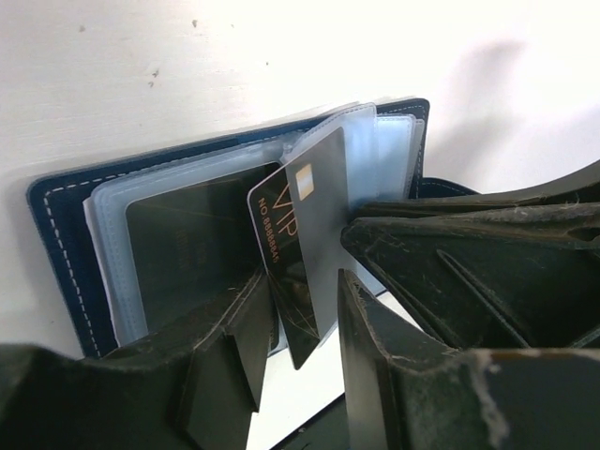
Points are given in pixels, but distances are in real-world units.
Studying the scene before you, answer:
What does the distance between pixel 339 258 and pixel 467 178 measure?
0.12 meters

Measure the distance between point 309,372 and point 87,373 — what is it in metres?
0.19

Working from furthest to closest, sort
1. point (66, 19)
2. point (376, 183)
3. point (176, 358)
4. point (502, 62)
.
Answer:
point (502, 62), point (376, 183), point (66, 19), point (176, 358)

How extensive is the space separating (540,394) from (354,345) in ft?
0.16

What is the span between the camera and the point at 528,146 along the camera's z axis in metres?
0.28

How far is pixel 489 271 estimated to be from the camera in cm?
13.9

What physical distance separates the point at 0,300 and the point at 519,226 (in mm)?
154

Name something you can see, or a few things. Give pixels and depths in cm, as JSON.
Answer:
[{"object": "black credit card", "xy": [282, 239], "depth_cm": 14.3}]

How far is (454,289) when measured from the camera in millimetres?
145

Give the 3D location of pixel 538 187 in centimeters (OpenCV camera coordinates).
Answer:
(9.9, -1.5, 16.5)

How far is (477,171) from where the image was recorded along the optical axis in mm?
249

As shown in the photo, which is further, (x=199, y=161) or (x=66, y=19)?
(x=199, y=161)

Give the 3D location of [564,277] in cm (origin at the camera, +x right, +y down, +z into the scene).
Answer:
(8.7, 1.7, 12.9)

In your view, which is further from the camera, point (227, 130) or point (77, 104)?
point (227, 130)

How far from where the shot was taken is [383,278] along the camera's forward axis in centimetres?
15.5

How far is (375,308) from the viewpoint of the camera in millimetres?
99

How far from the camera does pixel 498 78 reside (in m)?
0.22

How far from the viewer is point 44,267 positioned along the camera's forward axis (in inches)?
4.29
